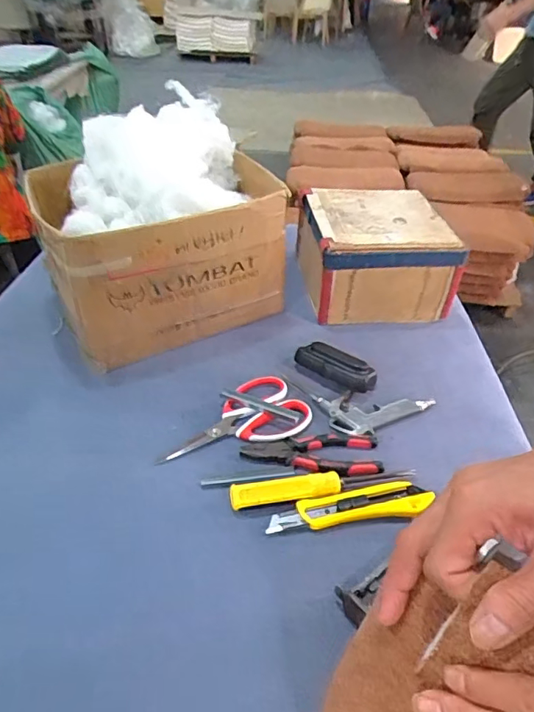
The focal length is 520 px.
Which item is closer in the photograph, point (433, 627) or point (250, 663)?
point (433, 627)

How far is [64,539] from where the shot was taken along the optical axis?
49.7 centimetres

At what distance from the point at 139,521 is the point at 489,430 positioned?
0.42 meters

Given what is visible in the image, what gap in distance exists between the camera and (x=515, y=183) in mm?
1996

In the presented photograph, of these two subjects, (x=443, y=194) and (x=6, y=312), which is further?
(x=443, y=194)

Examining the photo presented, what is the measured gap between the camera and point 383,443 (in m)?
0.61

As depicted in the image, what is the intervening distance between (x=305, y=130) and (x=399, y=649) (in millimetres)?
2750

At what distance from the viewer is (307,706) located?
1.311ft

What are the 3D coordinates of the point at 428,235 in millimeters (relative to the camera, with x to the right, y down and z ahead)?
(238, -178, 766)

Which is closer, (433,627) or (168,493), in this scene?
(433,627)

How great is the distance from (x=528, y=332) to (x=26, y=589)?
2.09 metres

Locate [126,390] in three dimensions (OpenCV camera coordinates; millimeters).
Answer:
(-180, 45, 662)

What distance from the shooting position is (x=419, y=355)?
746 millimetres

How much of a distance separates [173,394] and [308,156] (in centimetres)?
209.6

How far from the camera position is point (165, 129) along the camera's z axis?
710mm

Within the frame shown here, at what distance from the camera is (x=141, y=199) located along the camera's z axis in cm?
67.5

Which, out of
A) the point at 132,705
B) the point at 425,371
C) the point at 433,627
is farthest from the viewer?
the point at 425,371

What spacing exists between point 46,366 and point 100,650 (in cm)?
39.0

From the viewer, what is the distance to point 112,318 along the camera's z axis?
653mm

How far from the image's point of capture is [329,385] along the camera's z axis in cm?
67.7

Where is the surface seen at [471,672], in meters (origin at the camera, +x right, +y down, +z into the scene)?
(0.104, 0.161, 0.264)

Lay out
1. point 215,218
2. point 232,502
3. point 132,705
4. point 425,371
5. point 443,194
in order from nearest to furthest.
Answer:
point 132,705 → point 232,502 → point 215,218 → point 425,371 → point 443,194

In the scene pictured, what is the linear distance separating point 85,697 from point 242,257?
0.51 metres
